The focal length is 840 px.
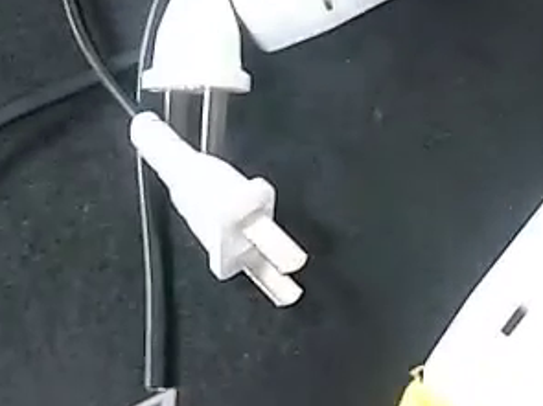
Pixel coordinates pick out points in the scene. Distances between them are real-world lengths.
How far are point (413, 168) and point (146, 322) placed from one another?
0.217ft

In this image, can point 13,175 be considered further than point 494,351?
Yes

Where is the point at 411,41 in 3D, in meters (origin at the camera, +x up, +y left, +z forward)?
(0.035, -0.031, 0.192)

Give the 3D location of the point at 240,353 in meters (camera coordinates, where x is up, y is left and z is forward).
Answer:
(-0.032, 0.007, 0.174)

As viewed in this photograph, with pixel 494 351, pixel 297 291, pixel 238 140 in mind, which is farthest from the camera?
pixel 238 140

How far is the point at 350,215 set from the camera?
0.180 meters

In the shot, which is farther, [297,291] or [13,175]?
[13,175]

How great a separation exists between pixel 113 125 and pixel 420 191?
0.073 m

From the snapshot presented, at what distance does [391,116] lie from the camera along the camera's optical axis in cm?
18.6

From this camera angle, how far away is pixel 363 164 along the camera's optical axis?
0.603 ft

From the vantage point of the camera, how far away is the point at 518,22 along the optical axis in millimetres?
189

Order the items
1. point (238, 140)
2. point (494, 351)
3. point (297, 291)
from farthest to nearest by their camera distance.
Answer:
point (238, 140), point (297, 291), point (494, 351)

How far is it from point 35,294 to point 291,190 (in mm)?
63

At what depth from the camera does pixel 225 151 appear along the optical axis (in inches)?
7.51

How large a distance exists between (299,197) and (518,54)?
0.055m

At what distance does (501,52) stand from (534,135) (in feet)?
0.067

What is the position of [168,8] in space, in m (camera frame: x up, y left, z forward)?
(0.043, 0.023, 0.188)

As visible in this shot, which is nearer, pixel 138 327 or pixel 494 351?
pixel 494 351

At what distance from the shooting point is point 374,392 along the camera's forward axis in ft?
0.545

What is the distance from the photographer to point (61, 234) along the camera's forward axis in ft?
0.628

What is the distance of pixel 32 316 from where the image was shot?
18.5 cm

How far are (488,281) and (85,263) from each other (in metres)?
0.088

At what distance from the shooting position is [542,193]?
174mm
